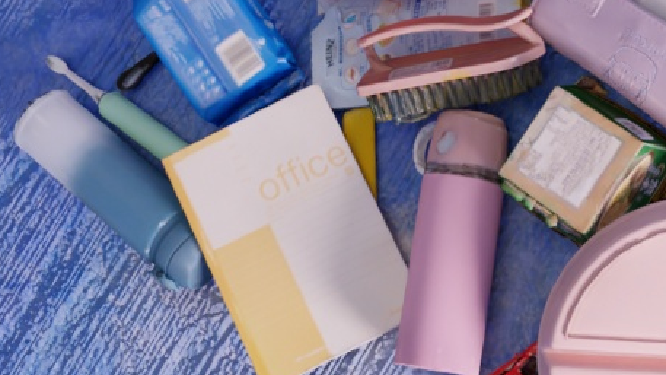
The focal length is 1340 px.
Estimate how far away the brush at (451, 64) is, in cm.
102.8
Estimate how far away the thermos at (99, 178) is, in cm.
114.1
